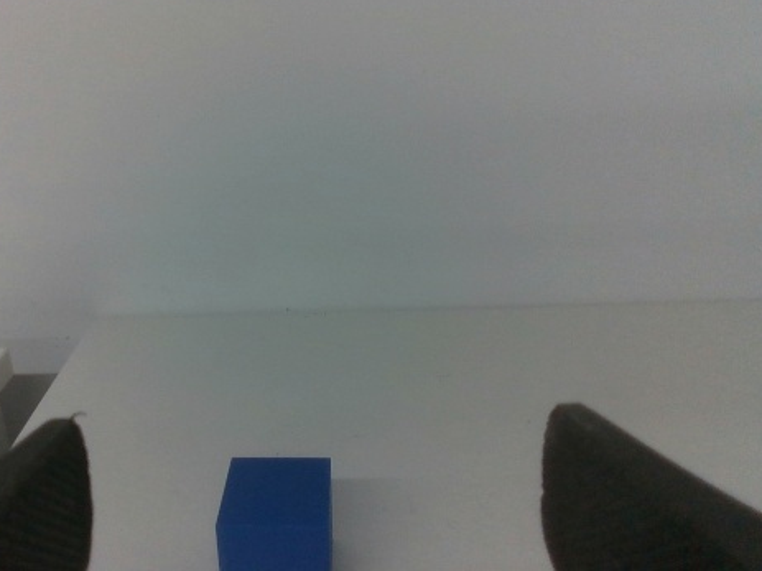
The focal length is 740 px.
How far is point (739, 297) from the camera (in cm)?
64.2
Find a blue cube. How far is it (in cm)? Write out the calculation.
Position in the image: (277, 509)
Opposite edges: (219, 514), (331, 514)
Size in the image = 331 − 219 = 112 px
Actual size ≈ 5.2 cm
Distance from the camera = focal length × actual size ÷ size in the image = 740 × 5.2 ÷ 112 = 34.4 cm
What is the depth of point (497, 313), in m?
0.637
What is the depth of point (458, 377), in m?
0.543
